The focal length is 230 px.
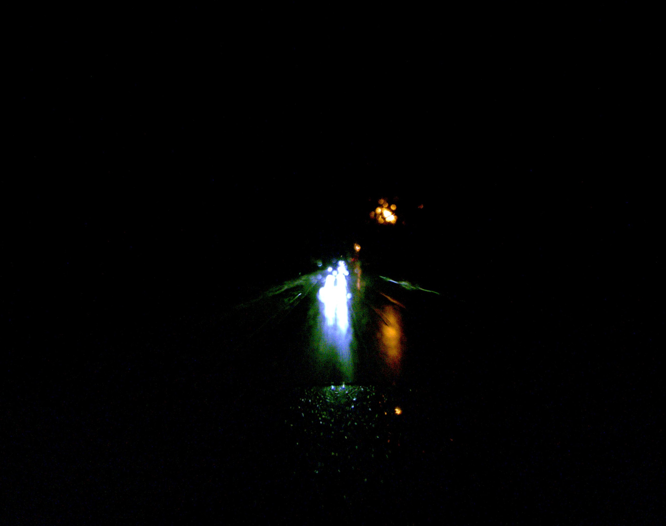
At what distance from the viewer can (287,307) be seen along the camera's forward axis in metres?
8.97

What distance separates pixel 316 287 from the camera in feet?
56.6

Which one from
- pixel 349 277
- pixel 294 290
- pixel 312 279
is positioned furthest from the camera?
pixel 349 277

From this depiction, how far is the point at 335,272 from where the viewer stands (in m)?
33.2

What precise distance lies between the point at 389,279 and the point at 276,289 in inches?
393

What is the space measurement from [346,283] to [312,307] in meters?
9.58

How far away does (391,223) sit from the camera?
3042cm

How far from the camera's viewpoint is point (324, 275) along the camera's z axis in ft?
101

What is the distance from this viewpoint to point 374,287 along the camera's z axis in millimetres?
15624

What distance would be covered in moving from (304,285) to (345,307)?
971 cm

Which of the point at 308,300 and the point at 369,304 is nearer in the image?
the point at 369,304

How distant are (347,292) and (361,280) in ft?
27.8

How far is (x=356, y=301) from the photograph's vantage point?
10223mm

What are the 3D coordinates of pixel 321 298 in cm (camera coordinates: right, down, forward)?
(-64, 161, 1162)

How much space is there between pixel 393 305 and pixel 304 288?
8.89 m

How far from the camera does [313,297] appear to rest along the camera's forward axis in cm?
1192

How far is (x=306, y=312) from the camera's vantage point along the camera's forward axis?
828 cm

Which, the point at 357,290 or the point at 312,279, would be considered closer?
the point at 357,290

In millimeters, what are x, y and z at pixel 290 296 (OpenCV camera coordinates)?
(-2257, 1608, 12095)

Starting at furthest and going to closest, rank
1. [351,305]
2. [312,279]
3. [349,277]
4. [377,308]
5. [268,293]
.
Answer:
[349,277], [312,279], [268,293], [351,305], [377,308]

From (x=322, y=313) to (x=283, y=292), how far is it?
6.74 metres

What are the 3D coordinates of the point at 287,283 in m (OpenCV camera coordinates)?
(-4.11, 1.55, 20.46)
